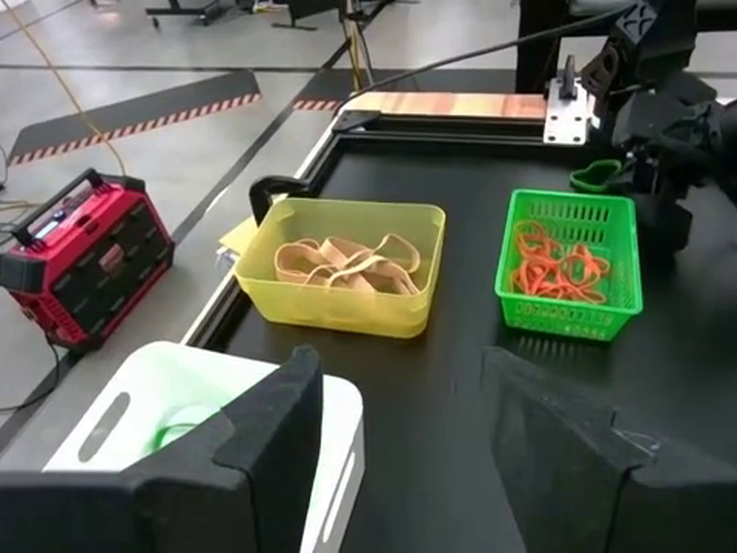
### Point (148, 126) is it farther from camera than point (79, 91)? True or false?
false

### What is the depth value of point (370, 225) (inches)?
20.7 inches

### Work out which of point (349, 251) and point (209, 458) is closer to the camera.
point (209, 458)

### whats closer to the camera point (152, 105) or point (634, 182)
point (634, 182)

